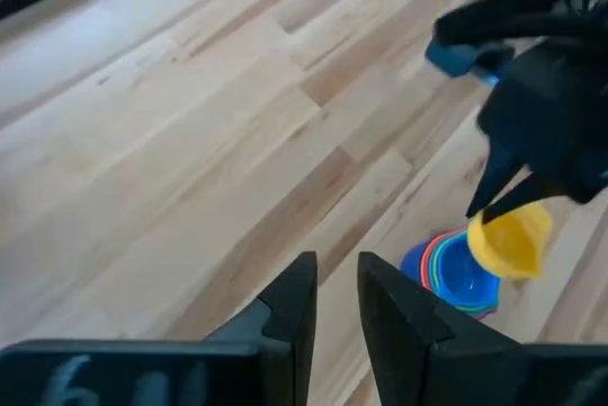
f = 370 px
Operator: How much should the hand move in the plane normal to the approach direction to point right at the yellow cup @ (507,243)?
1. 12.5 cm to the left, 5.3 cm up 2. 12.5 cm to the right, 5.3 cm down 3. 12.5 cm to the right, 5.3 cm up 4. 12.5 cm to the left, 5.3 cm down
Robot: 2.
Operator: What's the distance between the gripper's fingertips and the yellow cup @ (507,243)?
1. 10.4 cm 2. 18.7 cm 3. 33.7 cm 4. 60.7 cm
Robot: 2.
